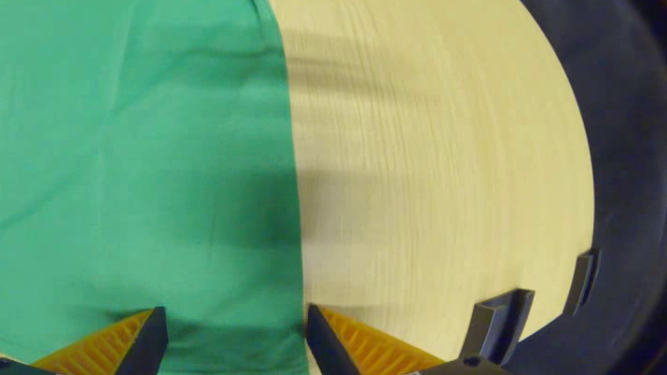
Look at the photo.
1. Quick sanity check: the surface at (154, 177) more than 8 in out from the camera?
no
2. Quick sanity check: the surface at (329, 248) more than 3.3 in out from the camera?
yes
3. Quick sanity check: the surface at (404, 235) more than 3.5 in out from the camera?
yes
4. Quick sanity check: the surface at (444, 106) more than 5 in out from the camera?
yes
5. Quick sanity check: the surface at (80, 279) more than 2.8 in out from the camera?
yes
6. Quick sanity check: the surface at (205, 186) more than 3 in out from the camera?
yes
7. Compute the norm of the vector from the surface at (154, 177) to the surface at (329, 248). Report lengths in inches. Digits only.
3.7
